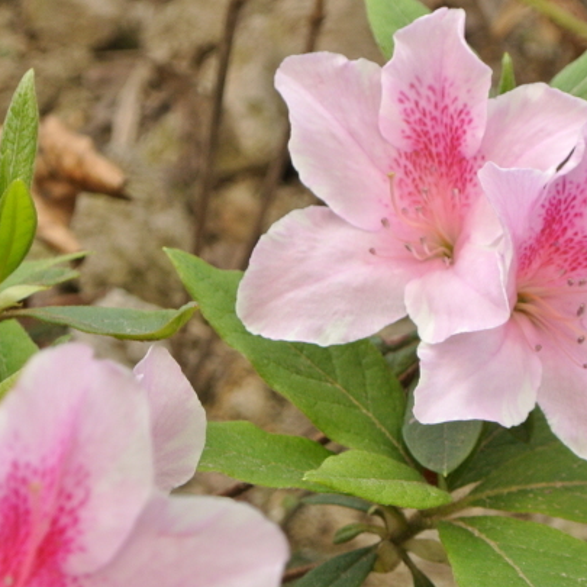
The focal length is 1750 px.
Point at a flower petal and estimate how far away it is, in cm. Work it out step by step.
Location: (323, 280)
Endpoints: (239, 287), (439, 264)
Span in the image = sqrt((439 - 239)^2 + (287 - 264)^2) = 201 px
Real span ≈ 3.6 cm
Distance from the camera = focal length * real span / span in the image = 1750 * 3.6 / 201 = 31.3 cm
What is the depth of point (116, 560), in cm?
22.5
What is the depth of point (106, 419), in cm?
22.1
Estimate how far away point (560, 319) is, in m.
0.318
